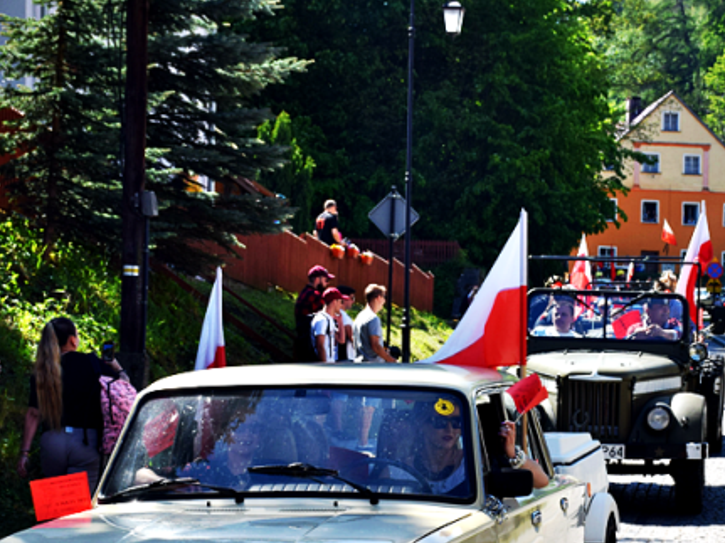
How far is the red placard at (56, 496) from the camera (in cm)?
641.6
